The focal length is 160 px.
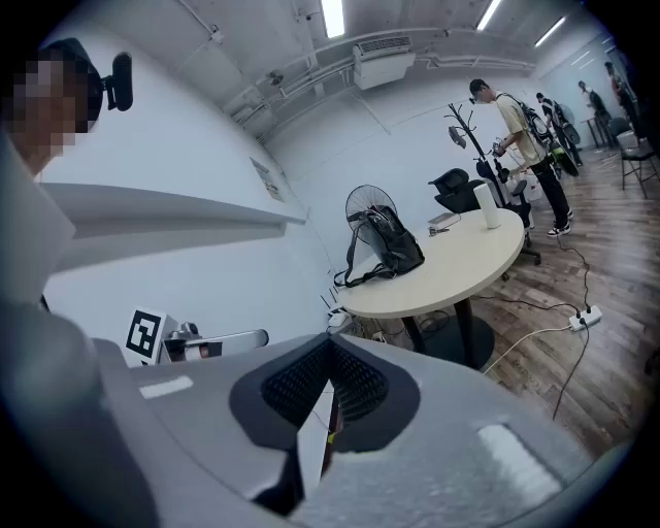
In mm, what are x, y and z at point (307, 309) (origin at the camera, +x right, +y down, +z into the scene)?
(-195, 443, 1257)

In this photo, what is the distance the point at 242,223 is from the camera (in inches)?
40.56

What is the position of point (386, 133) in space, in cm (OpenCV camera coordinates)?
(81.2, -182.2, 187.3)

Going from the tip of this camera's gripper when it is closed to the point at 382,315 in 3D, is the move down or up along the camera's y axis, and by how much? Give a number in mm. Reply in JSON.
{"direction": "down", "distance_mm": 129}

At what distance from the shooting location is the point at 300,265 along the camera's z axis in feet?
5.270

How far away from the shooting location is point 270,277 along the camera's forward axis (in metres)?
1.032

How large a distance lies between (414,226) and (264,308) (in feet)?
6.962

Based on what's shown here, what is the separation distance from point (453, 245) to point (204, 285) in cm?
106.1

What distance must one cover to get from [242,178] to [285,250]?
72.4 cm

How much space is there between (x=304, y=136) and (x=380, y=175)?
1.282 metres

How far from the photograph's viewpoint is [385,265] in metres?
0.730

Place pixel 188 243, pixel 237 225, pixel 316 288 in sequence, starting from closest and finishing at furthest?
pixel 188 243, pixel 237 225, pixel 316 288

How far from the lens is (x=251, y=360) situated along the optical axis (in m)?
0.064

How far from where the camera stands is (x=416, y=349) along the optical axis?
3.141 feet

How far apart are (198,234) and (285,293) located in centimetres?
68.2

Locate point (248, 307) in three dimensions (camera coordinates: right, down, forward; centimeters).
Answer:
(-42.4, 26.0, 72.1)

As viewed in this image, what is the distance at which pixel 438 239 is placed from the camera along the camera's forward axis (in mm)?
709

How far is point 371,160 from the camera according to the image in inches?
77.83

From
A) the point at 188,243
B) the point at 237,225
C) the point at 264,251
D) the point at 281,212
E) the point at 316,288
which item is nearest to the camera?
the point at 188,243

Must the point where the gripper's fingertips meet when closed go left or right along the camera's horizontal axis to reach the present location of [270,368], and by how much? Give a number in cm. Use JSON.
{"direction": "left", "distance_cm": 2.1}

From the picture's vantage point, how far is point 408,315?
395 millimetres

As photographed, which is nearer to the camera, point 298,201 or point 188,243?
point 188,243

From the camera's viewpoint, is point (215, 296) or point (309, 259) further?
point (309, 259)

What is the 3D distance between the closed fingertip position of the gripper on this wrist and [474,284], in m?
0.414

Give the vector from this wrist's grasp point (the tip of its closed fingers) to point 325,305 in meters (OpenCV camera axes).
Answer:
(-0.053, 0.462, 1.493)

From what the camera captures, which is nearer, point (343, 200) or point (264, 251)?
point (264, 251)

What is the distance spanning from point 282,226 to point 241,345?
1.540m
